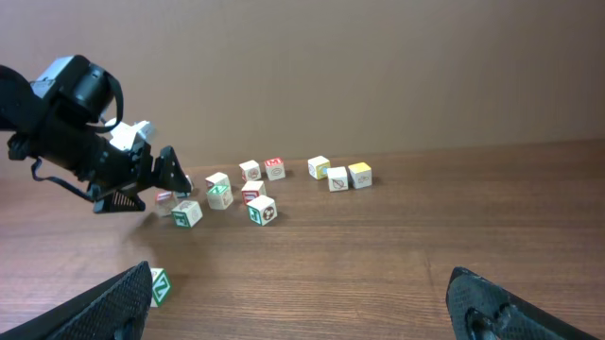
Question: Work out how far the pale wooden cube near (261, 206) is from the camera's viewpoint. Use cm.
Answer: ~44 centimeters

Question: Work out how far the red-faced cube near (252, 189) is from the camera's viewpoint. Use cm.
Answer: ~49 centimeters

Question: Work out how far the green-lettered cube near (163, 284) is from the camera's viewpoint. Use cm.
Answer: ~34 centimeters

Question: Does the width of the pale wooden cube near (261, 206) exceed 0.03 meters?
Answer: yes

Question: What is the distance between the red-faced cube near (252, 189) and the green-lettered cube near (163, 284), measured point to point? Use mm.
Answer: ~194 millimeters

